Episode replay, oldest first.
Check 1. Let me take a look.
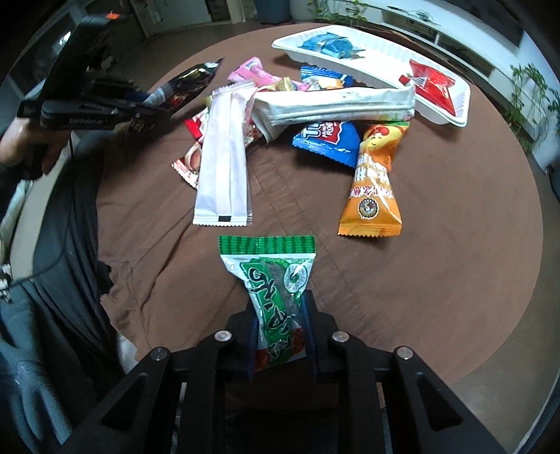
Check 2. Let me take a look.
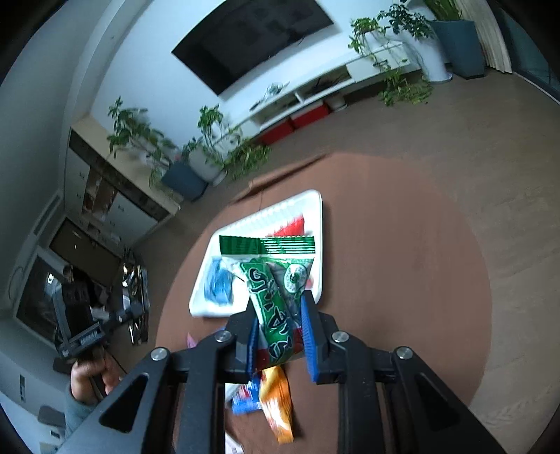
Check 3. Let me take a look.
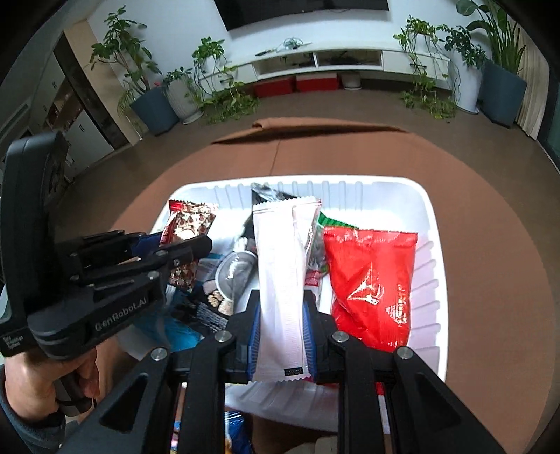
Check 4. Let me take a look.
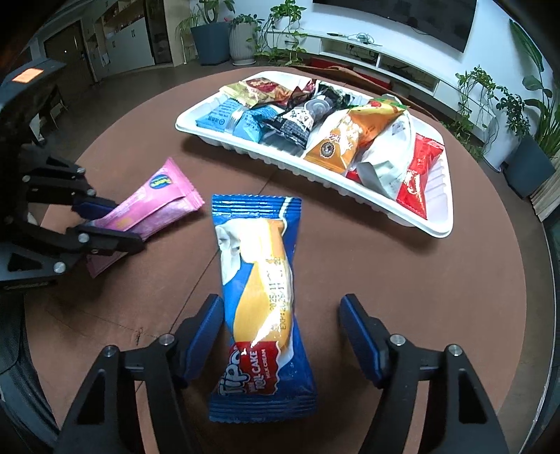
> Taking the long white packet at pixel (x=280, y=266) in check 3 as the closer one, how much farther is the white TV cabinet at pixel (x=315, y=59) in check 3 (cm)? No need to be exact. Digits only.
98
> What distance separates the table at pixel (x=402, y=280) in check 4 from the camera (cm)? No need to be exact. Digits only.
13
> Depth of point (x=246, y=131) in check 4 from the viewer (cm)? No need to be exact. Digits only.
17
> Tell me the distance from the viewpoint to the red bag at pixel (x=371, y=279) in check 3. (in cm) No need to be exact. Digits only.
12
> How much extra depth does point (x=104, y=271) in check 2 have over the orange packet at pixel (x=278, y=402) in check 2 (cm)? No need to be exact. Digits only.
335
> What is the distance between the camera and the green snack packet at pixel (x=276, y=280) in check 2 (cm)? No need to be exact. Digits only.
11
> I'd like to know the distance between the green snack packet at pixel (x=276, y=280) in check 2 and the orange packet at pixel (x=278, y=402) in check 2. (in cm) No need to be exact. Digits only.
18
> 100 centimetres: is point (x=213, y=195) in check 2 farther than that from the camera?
yes
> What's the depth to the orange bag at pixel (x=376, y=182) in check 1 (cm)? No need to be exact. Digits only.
12
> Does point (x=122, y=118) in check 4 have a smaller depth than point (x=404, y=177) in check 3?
no
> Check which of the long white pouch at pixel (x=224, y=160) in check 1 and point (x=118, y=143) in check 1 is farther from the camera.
point (x=118, y=143) in check 1
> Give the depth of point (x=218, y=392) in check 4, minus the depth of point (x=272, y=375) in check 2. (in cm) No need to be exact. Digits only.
-13
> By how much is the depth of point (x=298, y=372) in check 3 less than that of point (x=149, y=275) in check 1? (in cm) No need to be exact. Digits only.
6
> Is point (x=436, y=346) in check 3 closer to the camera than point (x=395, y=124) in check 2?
yes
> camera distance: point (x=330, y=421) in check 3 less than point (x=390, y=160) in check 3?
yes
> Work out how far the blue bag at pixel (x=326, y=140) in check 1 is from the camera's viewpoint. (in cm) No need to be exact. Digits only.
14
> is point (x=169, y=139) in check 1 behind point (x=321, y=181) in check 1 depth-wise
yes
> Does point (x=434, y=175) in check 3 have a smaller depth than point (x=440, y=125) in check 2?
yes
